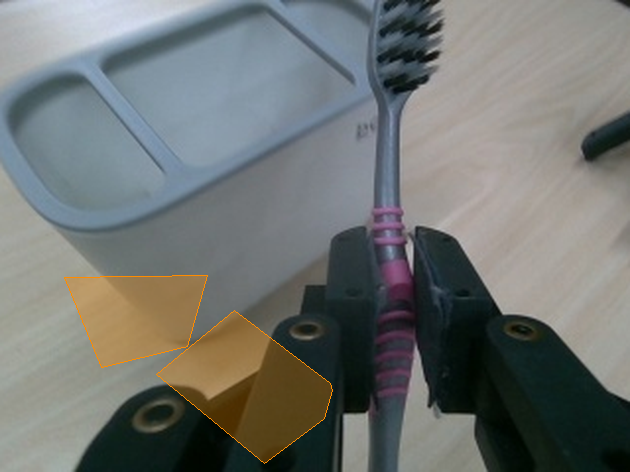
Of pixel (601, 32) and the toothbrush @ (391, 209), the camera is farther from pixel (601, 32).
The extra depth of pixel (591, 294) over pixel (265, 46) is 3 cm.
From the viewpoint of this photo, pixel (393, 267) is 10 cm away.
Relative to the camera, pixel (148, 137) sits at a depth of 14 cm.
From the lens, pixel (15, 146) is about 13 cm away.
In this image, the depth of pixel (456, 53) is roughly 36 cm.
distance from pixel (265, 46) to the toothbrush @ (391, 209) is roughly 14 cm
